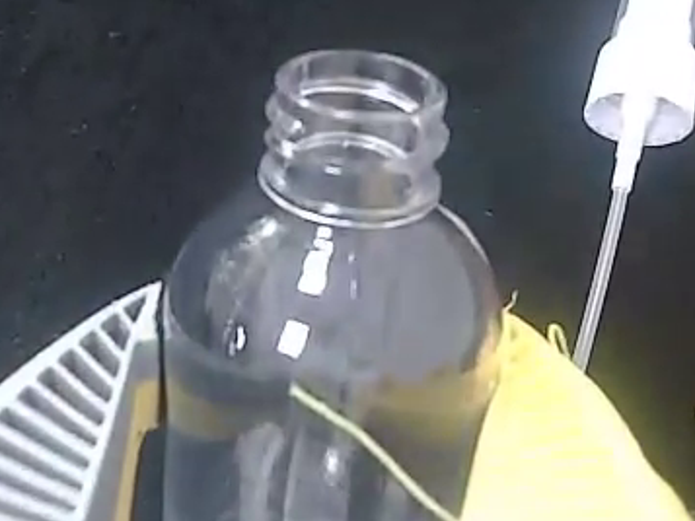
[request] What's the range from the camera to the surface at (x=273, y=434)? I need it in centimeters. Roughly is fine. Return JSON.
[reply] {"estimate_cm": 11}
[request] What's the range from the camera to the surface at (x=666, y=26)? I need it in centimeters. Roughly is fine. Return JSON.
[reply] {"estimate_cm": 21}
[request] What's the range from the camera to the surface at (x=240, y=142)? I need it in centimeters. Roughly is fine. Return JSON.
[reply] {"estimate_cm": 20}
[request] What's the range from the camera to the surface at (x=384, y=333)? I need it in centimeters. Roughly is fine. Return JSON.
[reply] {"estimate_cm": 11}
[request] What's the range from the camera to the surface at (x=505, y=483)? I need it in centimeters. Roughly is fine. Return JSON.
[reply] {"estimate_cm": 10}
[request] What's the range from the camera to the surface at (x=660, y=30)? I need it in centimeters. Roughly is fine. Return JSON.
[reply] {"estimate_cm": 21}
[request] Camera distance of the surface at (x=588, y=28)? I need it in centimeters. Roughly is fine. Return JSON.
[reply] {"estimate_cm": 22}
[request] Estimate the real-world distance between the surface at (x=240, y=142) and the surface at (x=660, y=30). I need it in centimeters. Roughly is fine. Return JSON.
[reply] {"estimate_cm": 10}
